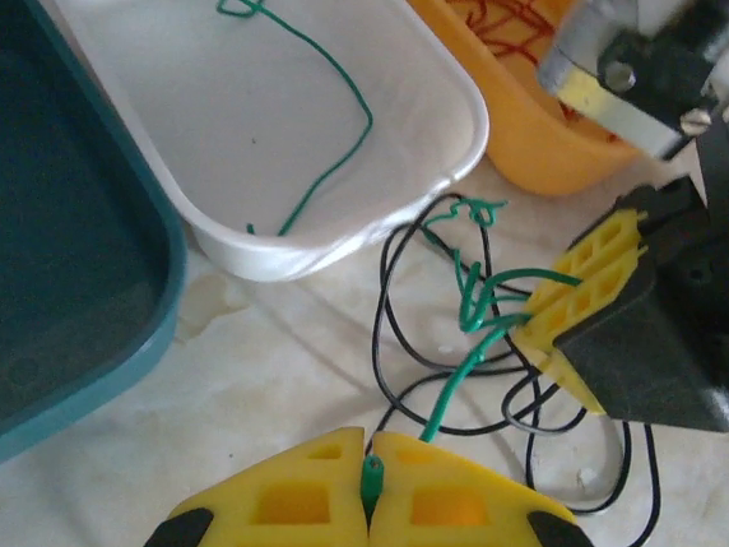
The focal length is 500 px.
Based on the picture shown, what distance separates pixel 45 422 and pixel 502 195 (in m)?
0.264

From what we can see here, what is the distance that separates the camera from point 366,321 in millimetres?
262

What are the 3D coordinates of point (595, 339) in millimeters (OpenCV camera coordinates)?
(68, 20, 147)

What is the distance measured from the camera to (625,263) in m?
0.148

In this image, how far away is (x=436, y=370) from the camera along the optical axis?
25.8 centimetres

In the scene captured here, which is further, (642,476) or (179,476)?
(642,476)

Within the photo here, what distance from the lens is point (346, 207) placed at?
28.6 centimetres

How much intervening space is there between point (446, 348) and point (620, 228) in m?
0.119

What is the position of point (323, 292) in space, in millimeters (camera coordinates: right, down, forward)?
(-22, 10, 265)

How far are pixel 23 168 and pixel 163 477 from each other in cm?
17.2

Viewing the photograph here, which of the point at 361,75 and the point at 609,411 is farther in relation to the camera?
the point at 361,75

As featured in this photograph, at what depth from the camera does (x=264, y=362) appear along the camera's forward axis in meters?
0.243

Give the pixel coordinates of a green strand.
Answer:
[456,375]

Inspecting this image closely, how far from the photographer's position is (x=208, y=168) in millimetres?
278

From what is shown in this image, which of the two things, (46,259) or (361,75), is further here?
(361,75)

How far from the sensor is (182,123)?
28.7cm

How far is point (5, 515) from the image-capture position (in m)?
0.197

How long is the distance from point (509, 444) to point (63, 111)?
289 mm
